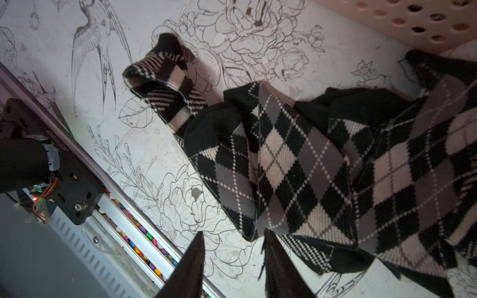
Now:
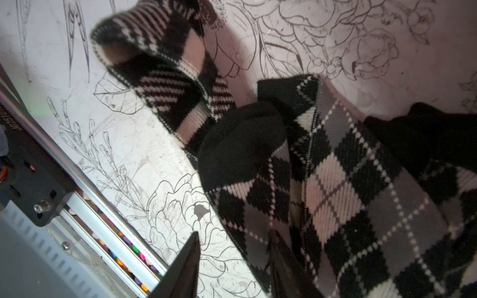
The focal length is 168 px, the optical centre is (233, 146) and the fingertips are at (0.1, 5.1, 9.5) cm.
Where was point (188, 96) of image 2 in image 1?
[176, 102]
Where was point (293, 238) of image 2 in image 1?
[253, 188]
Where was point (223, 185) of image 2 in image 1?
[199, 151]
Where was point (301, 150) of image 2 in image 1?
[256, 130]
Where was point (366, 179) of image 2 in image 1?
[294, 139]
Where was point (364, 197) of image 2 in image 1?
[295, 151]
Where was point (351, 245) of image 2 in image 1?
[293, 186]
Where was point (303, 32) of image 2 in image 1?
[247, 57]
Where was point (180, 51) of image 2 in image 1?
[168, 76]
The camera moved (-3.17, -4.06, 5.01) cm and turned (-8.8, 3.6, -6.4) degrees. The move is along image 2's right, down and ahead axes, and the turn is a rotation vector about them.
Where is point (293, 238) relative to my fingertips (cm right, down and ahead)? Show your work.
In image 1: (253, 188)
Lens distortion: small
Corrected for the turn = (253, 188) rotated by (8.8, -3.6, 6.4) degrees = (239, 163)
Parallax in y = 163 - 238 = -75 px
Pixels from centre = 163 - 146 = 17 px
Depth = (focal length * move down - pixels from centre * move ahead) / parallax = (168 * (-4.06) - 17 * 5.01) / (-75) = (-682.08 - 85.17) / (-75) = -767.25 / (-75) = 10.2 cm
Right of the camera ≈ 3.7 cm
Down from the camera ≈ 5.2 cm
From the fingertips = (right, down, depth) - fingertips = (3.7, 5.2, 10.2) - (0.1, 5.1, 9.5) = (3.6, 0.1, 0.7) cm
Would the fingertips close on that exact spot? maybe
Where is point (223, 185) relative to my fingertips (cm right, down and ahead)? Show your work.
In image 1: (199, 151)
Lens distortion: small
Corrected for the turn = (199, 151) rotated by (8.8, -3.6, 6.4) degrees = (189, 120)
Parallax in y = 120 - 185 = -65 px
Pixels from centre = 120 - 146 = -26 px
Depth = (focal length * move down - pixels from centre * move ahead) / parallax = (168 * (-4.06) - (-26) * 5.01) / (-65) = (-682.08 - (-130.26)) / (-65) = -551.82 / (-65) = 8.5 cm
Right of the camera = (x - centre x) * depth / focal length = (223 - 233) * 8.5 / 168 = -0.5 cm
Down from the camera = (y - centre y) * depth / focal length = (185 - 146) * 8.5 / 168 = 2.0 cm
From the fingertips = (right, down, depth) - fingertips = (-0.5, 2.0, 8.5) - (0.1, 5.1, 9.5) = (-0.6, -3.1, -1.0) cm
Would the fingertips close on that exact spot? no
